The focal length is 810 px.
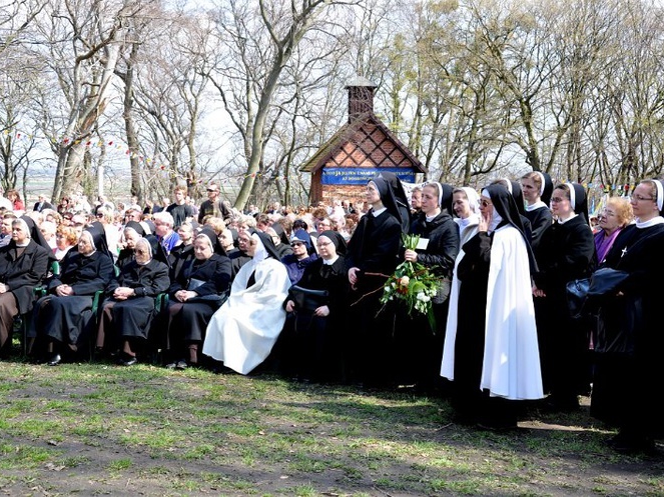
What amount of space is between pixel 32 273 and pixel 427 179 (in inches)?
1217

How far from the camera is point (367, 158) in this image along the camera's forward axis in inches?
1426

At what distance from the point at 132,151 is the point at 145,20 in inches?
498

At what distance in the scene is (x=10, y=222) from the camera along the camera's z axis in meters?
10.8

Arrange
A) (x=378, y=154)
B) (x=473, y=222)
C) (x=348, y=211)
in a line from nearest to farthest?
(x=473, y=222) < (x=348, y=211) < (x=378, y=154)

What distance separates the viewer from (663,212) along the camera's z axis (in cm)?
593

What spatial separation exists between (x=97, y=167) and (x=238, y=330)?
28.5 meters

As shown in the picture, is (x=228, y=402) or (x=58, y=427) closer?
(x=58, y=427)

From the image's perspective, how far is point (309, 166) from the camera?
3596 centimetres

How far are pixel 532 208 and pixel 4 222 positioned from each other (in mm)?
7292

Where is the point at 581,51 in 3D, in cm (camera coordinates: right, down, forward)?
(938, -742, 3078)

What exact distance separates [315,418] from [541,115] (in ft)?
94.0

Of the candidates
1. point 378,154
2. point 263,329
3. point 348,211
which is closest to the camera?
point 263,329

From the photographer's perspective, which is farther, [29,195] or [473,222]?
[29,195]

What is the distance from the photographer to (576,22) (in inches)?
1207

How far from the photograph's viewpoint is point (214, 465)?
536 centimetres

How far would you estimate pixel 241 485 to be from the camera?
495cm

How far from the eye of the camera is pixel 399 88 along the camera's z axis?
4061 cm

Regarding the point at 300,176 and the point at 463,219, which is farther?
the point at 300,176

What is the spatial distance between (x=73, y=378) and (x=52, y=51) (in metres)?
11.8

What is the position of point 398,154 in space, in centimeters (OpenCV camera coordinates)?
(294, -419, 3633)

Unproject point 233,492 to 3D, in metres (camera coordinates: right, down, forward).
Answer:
(-0.58, 1.45, 4.84)

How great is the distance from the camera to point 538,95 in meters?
33.0
